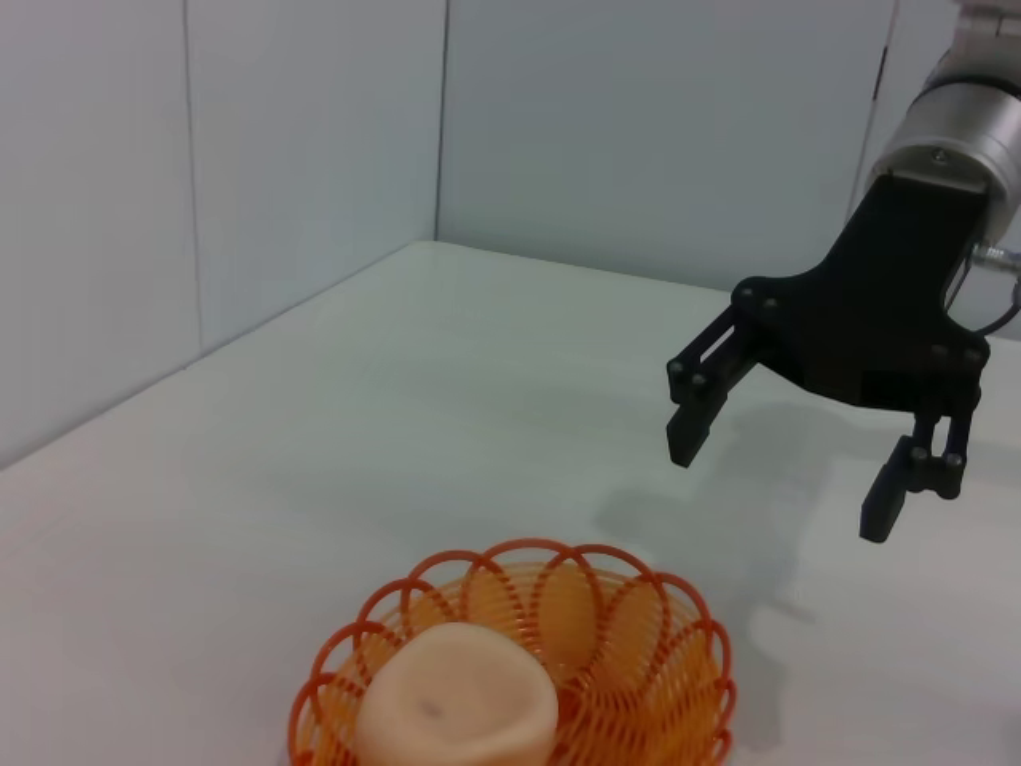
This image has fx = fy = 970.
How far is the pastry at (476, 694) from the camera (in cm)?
31.0
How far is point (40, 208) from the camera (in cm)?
50.2
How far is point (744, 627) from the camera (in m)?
0.445
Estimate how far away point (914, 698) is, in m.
0.412
